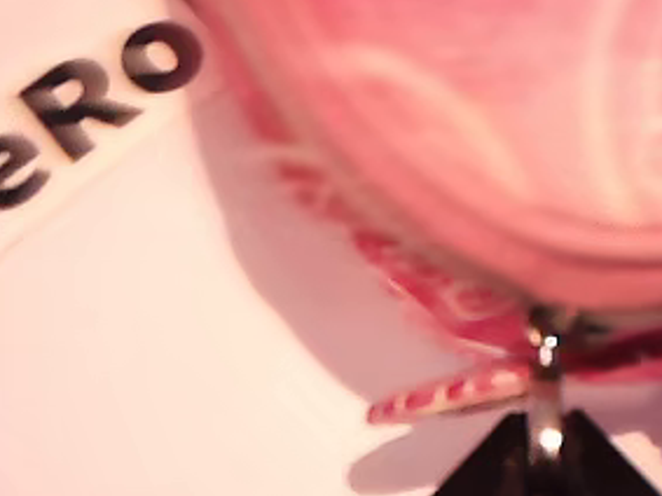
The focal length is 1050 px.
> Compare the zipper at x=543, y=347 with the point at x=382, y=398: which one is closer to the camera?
zipper at x=543, y=347
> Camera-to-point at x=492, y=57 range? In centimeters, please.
13.0
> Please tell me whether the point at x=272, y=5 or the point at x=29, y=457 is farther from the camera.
point at x=29, y=457
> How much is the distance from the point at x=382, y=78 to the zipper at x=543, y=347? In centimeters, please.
3.8
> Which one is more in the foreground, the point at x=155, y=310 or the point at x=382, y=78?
point at x=382, y=78
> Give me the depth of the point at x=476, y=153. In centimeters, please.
12.4
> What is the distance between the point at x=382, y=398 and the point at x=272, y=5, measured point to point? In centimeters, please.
7.9
